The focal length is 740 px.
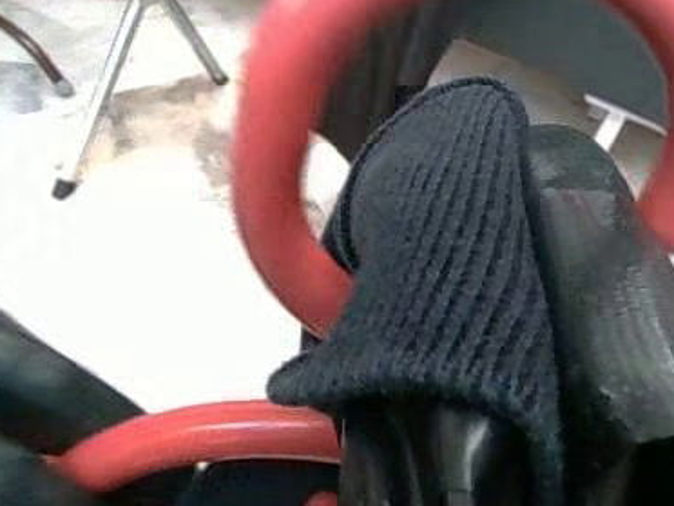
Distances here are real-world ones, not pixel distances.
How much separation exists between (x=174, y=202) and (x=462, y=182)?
111.7 cm

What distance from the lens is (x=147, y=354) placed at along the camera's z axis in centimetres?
99.6

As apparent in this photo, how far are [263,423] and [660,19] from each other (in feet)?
0.223

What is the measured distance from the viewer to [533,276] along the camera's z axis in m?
0.063

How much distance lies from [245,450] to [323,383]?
38mm

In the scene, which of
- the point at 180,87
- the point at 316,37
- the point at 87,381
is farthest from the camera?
the point at 180,87

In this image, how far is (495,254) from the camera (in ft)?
0.206

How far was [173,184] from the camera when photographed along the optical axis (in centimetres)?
117.8

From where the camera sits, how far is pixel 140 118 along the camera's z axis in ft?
4.158

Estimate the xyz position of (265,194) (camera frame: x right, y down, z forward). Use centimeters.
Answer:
(-0.6, -0.5, 6.9)

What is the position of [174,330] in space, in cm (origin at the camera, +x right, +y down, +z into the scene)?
(-21.5, 10.3, 102.0)

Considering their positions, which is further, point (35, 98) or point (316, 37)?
point (35, 98)

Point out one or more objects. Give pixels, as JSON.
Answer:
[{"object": "hook", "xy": [499, 68]}]

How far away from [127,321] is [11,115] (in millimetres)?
435

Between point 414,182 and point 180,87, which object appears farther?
point 180,87

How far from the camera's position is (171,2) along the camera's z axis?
1.143 m

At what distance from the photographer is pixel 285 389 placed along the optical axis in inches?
2.67

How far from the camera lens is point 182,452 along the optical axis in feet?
0.339
